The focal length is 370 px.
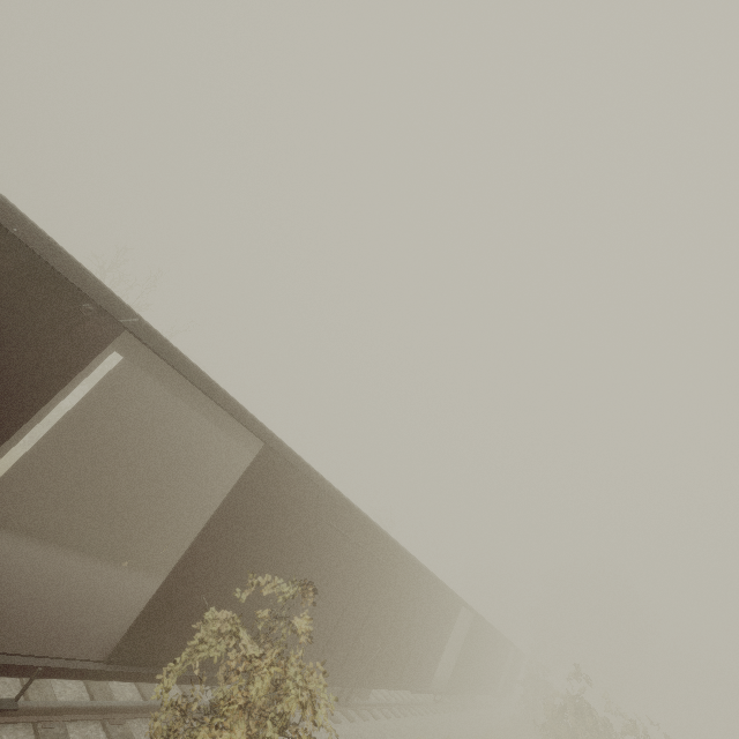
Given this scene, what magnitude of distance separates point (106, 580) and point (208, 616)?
3.17 metres

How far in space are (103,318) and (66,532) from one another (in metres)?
5.64

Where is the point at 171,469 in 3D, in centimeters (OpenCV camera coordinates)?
(-451, 228, 842)

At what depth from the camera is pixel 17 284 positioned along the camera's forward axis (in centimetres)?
346

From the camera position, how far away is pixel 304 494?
7.06 meters

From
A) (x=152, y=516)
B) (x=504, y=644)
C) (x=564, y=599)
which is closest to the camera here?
(x=152, y=516)

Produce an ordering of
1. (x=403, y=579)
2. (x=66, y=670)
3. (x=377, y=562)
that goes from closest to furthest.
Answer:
1. (x=66, y=670)
2. (x=377, y=562)
3. (x=403, y=579)

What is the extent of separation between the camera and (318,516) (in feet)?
24.6

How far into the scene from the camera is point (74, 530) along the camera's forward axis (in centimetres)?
721

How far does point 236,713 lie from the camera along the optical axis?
4.12 m

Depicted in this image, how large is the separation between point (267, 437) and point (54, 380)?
2.82 meters

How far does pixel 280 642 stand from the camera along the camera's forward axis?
5258 millimetres

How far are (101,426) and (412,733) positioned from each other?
16.0 m

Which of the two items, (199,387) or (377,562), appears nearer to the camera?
(199,387)

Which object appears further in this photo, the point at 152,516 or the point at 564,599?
the point at 564,599

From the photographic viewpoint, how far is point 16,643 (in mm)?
4207

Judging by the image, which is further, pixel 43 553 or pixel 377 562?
pixel 377 562

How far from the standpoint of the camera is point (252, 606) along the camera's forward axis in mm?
6594

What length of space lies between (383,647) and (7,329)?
12.3 meters

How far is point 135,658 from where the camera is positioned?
509cm

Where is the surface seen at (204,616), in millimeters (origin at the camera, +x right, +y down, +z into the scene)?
(-2227, 3336, 5000)
